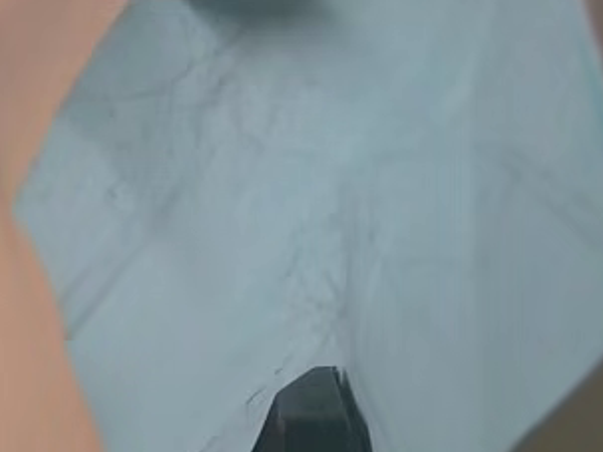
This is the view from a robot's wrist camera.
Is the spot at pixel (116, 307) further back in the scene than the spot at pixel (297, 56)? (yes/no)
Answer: yes
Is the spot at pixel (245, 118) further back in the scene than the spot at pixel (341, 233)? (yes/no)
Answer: yes
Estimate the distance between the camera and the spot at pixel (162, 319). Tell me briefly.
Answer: Roughly 144 mm.
